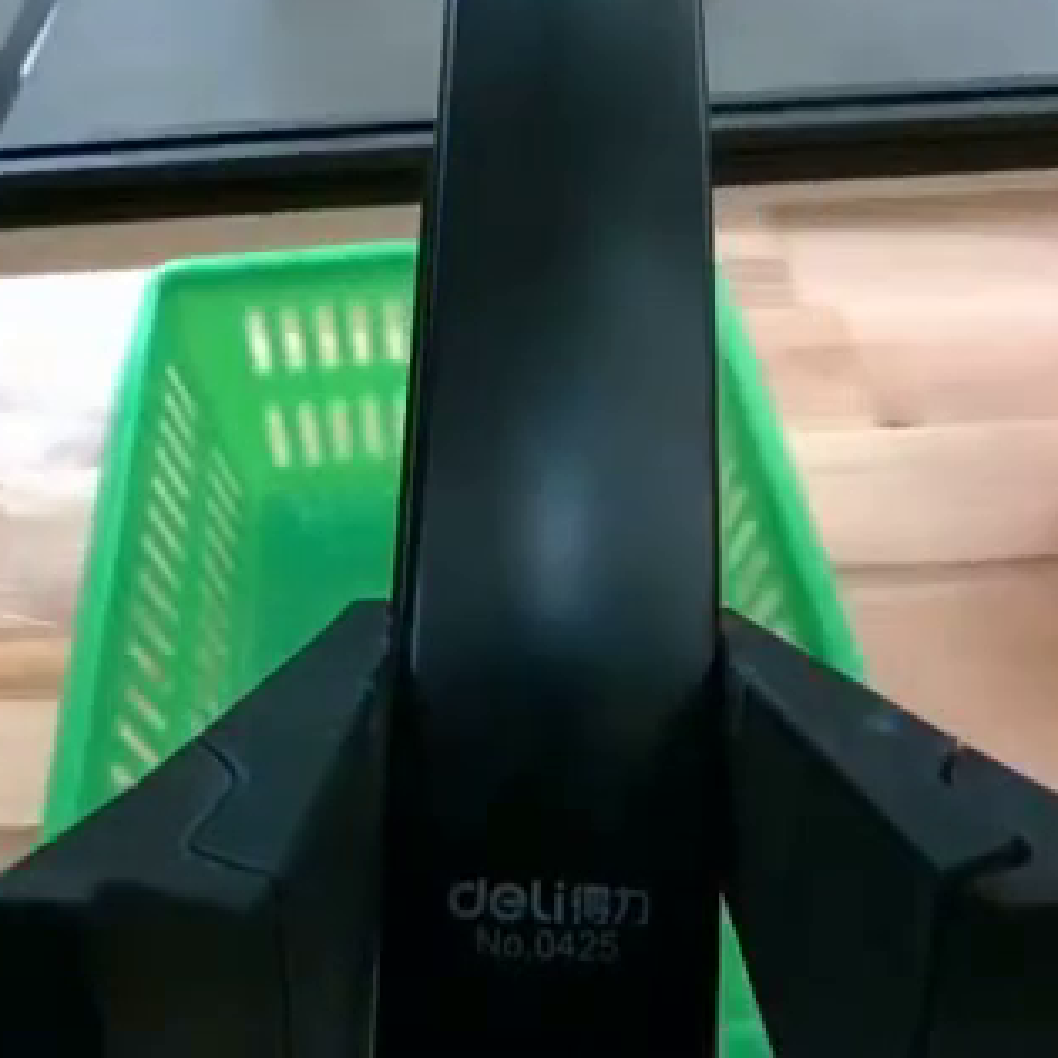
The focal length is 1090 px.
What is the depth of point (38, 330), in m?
0.302
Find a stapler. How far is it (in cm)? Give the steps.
Position in the image: (555, 354)
Edge pixels: (404, 497), (717, 501)
Size in pixels = √((717 − 404)² + (501 − 497)²) = 313 px
Physical size ≈ 2.8 cm
Depth = focal length × physical size / size in pixels = 1090 × 2.8 / 313 = 9.8 cm
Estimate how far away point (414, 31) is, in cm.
207.1
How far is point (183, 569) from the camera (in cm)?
21.0
